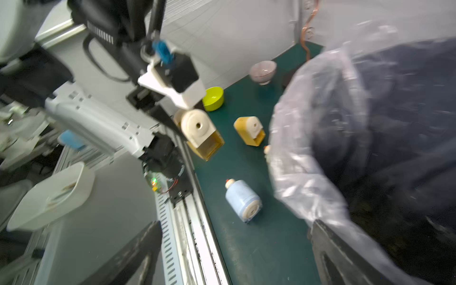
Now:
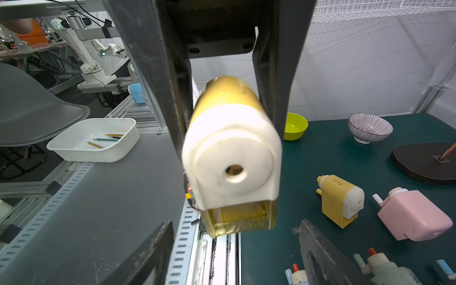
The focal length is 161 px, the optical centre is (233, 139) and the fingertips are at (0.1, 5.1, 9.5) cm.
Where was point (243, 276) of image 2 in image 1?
[209, 208]
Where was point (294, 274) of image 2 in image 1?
[226, 183]
